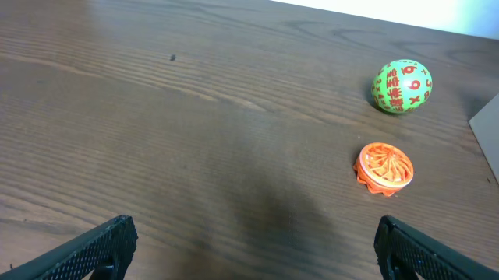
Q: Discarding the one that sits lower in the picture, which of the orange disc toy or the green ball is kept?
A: the green ball
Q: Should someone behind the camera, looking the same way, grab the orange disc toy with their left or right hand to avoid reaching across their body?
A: right
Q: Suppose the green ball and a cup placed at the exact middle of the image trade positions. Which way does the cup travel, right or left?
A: right
